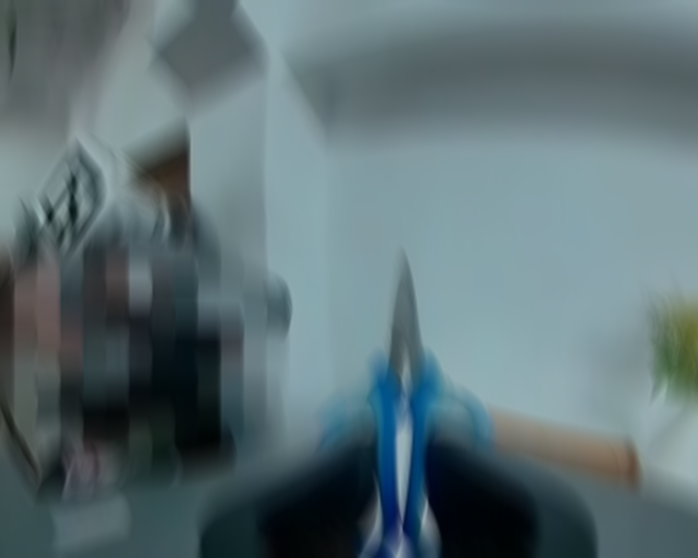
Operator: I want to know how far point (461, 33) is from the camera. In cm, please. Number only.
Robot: 39.6
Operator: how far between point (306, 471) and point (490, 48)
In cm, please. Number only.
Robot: 66.5
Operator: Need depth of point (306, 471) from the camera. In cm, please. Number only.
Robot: 7.5
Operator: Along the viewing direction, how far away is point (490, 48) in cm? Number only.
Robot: 42.4
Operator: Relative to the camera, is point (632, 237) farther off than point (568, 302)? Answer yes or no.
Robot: No.
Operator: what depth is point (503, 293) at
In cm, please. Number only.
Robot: 54.1
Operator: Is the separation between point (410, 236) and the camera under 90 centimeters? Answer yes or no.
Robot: Yes.
